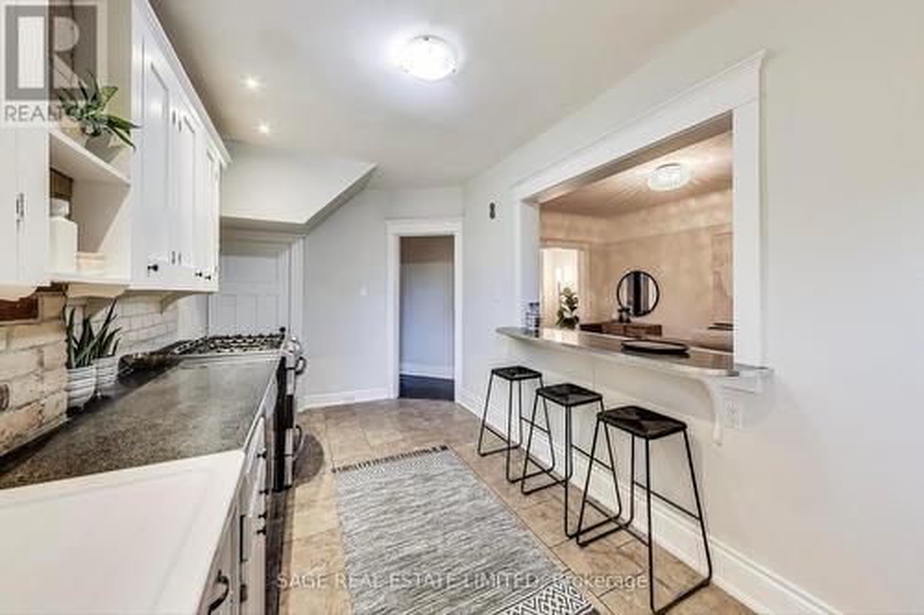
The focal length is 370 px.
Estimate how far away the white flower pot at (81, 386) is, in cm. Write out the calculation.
Endpoints: (81, 367), (81, 408)
Actual span ~ 15.1 cm
Span in pixels = 408 - 367 = 41 px
Distance = focal length * actual span / span in pixels = 370 * 15.1 / 41 = 136.3 cm
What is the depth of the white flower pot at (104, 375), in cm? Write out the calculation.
Endpoints: (105, 357), (109, 395)
Actual span ~ 16.0 cm
Span in pixels = sqrt((109 - 105)**2 + (395 - 357)**2) = 38 px
Distance = focal length * actual span / span in pixels = 370 * 16.0 / 38 = 155.8 cm
